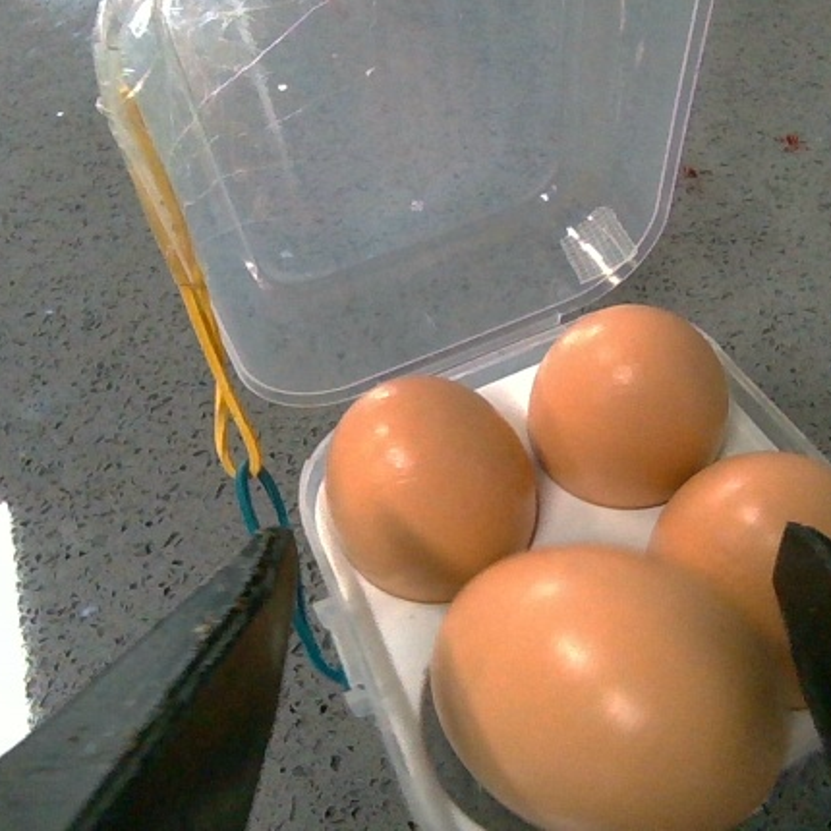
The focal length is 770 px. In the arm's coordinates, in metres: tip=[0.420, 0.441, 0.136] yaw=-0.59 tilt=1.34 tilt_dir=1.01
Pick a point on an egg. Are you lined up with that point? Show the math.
Egg: pixel (605, 696)
Going straight down, the gripper lands at: (523, 605)
Gap right in the image ~ 0.009 m
Gap up in the image ~ -0.014 m
Image right, in the arm's axes = (cos(yaw), sin(yaw)) = (cos(-0.59), sin(-0.59)) = (0.831, -0.556)
Image up, in the arm's axes = (-sin(yaw), cos(yaw)) = (0.556, 0.831)
Move = gap right * image right + gap up * image up = 0.009 * (0.831, -0.556) + (-0.014) * (0.556, 0.831) = (0.000, -0.017) m
Target = tip + move = (0.420, 0.441) + (0.000, -0.017) = (0.420, 0.424) m
Length of the move = sqrt(0.000**2 + (-0.017)**2) = 0.017 m
Lined up (within 0.02 m)? 0.017 < 0.02, so yes
